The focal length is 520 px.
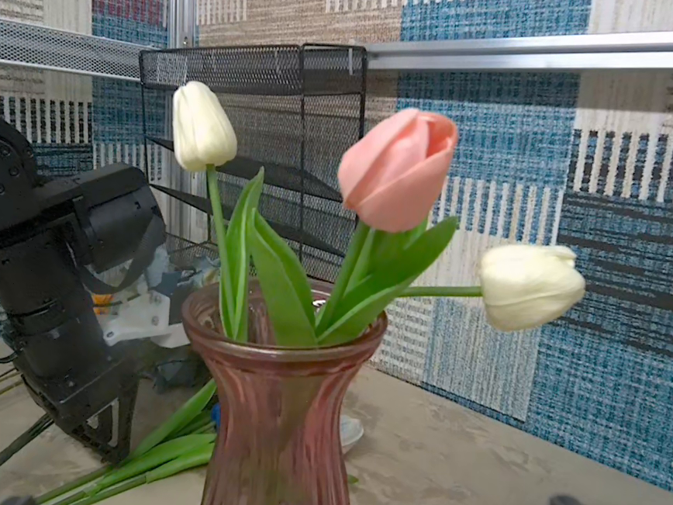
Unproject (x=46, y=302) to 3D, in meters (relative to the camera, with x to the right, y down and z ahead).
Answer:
(-0.208, 0.033, 0.357)

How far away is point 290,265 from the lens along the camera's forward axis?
21.3 cm

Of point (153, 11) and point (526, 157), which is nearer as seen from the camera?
point (526, 157)

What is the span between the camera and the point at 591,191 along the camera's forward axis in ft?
1.89

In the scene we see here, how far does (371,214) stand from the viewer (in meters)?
0.18

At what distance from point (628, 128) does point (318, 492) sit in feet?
1.56

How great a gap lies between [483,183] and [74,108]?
0.61 meters

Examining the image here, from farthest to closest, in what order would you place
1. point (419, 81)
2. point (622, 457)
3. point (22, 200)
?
1. point (419, 81)
2. point (622, 457)
3. point (22, 200)

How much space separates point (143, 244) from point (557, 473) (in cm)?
44.3

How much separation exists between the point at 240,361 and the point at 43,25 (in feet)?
2.38

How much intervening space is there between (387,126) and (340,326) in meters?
0.08

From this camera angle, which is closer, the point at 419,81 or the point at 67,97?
the point at 419,81

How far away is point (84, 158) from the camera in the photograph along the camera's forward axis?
802mm

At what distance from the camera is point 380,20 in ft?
2.22

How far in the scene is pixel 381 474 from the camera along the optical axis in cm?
50.6

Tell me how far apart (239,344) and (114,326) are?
247mm

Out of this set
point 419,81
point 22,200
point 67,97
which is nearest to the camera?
point 22,200

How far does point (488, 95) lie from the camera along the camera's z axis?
0.62 meters

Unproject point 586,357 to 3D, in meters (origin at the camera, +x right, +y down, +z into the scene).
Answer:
(0.269, 0.106, 0.601)

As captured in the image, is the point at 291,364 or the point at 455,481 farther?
the point at 455,481

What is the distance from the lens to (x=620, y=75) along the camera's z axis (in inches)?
21.31

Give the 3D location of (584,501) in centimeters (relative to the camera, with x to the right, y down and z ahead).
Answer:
(22.1, 20.9, 50.2)

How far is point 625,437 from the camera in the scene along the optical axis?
1.927 feet
